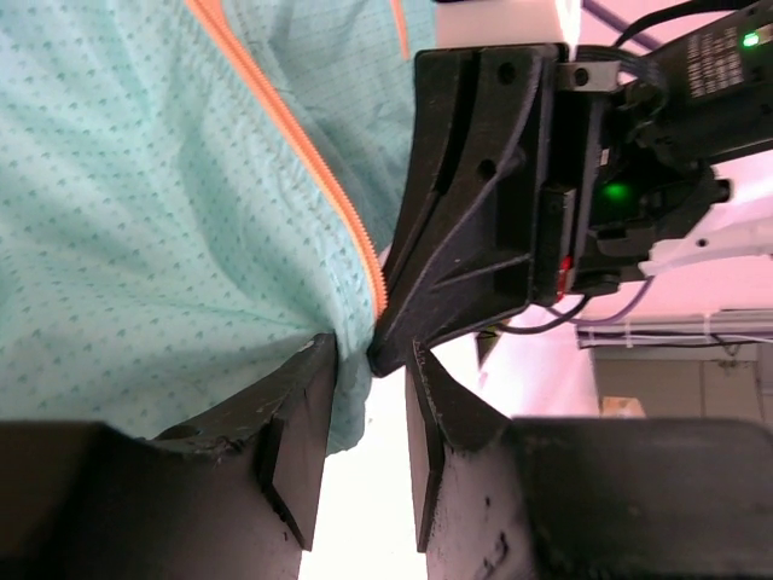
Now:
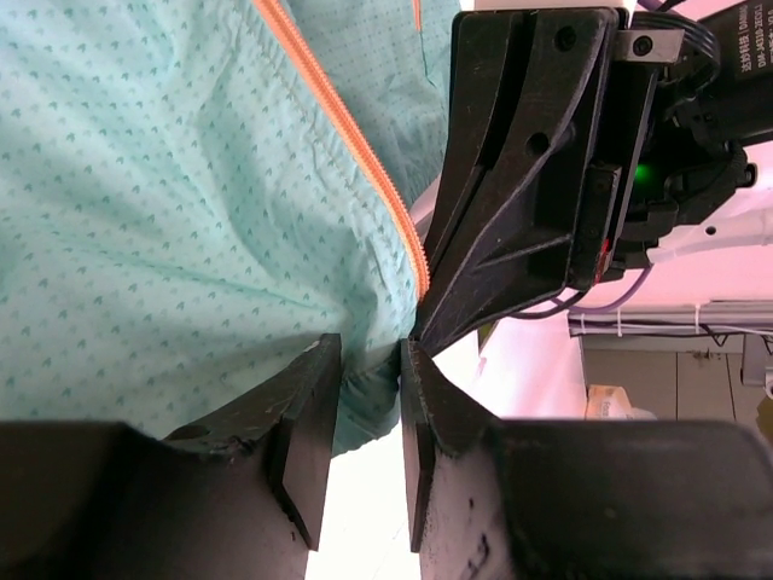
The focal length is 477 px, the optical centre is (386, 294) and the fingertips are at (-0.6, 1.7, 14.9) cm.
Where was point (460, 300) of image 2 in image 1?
[418, 317]
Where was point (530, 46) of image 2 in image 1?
[477, 81]
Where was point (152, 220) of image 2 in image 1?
[137, 254]
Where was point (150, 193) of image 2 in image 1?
[135, 230]
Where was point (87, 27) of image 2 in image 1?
[77, 88]
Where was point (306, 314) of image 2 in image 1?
[279, 328]
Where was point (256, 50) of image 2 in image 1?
[226, 93]
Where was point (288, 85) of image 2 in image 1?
[254, 121]
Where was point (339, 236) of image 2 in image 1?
[303, 256]
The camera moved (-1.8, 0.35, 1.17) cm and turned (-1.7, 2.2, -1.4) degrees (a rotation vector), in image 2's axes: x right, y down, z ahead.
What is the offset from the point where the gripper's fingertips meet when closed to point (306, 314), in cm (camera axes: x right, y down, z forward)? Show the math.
In image 1: (279, 328)
Lens distortion: small
Corrected for the turn = (279, 328) rotated by (1.7, -2.2, 1.4) degrees = (259, 311)
Disparity in x = 259 − 306 = -47 px
Pixels from centre = 259 − 386 = -127 px
Depth = (focal length × move right − pixels from centre × move ahead) ÷ disparity = (477 × (-1.8) − (-127) × 1.17) ÷ (-47) = (-858.6 − (-148.59)) ÷ (-47) = -710.01 ÷ (-47) = 15.1 cm
Right of the camera = (x − centre x) × depth ÷ focal length = (306 − 386) × 15.1 ÷ 477 = -2.5 cm
Down from the camera = (y − centre y) × depth ÷ focal length = (314 − 294) × 15.1 ÷ 477 = 0.6 cm
From the fingertips = (right, down, depth) − fingertips = (-2.5, 0.6, 15.1) − (-0.6, 1.7, 14.9) = (-1.9, -1.1, 0.2) cm
Between the fingers? maybe
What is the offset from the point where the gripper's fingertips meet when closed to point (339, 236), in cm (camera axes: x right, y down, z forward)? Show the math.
In image 1: (303, 256)
Lens distortion: small
Corrected for the turn = (303, 256) rotated by (1.7, -2.2, 1.4) degrees = (285, 239)
Disparity in x = 285 − 339 = -54 px
Pixels from centre = 285 − 386 = -101 px
Depth = (focal length × move right − pixels from centre × move ahead) ÷ disparity = (477 × (-1.8) − (-101) × 1.17) ÷ (-54) = (-858.6 − (-118.17)) ÷ (-54) = -740.43 ÷ (-54) = 13.7 cm
Right of the camera = (x − centre x) × depth ÷ focal length = (339 − 386) × 13.7 ÷ 477 = -1.3 cm
Down from the camera = (y − centre y) × depth ÷ focal length = (236 − 294) × 13.7 ÷ 477 = -1.7 cm
From the fingertips = (right, down, depth) − fingertips = (-1.3, -1.7, 13.7) − (-0.6, 1.7, 14.9) = (-0.7, -3.4, -1.2) cm
Between the fingers? no
